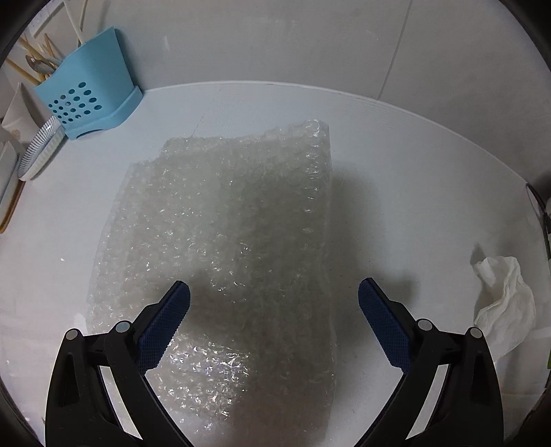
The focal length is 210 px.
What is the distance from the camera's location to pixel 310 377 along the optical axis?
10.7cm

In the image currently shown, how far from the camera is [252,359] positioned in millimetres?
112

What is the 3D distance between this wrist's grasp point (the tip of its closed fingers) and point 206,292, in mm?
44

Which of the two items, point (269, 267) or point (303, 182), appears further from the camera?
point (303, 182)

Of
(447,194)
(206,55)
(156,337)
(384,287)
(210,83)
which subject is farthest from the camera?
(210,83)

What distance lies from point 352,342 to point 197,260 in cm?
11.7

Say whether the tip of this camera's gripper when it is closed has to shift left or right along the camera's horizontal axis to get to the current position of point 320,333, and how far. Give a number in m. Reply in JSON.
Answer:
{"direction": "right", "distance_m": 0.029}

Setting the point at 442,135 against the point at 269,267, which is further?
the point at 442,135

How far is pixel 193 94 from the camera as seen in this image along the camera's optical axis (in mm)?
210

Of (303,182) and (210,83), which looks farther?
(210,83)

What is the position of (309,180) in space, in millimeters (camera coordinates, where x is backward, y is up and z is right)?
(-159, 35, 28)

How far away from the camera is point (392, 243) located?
0.14 meters

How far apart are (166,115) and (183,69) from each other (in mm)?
73

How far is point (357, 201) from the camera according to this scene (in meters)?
0.15

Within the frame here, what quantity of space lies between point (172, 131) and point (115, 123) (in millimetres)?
108

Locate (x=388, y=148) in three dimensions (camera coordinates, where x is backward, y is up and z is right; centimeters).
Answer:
(-17.6, 7.6, 11.3)

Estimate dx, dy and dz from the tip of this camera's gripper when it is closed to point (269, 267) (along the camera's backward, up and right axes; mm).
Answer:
(-4, 8, -2)

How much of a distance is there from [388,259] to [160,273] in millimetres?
163

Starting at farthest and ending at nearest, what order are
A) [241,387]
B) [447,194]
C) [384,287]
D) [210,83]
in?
[210,83], [447,194], [384,287], [241,387]

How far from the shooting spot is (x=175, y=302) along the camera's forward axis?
0.299 feet

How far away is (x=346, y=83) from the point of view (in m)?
0.20

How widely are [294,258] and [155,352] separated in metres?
0.10

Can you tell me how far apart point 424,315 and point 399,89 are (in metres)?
0.24

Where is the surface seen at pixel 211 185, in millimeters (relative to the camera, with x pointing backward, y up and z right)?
(-158, 31, -48)

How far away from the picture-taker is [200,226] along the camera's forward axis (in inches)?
5.71

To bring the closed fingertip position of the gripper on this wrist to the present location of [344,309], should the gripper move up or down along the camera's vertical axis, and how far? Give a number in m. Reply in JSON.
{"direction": "down", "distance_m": 0.019}

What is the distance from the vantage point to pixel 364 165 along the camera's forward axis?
16.6 centimetres
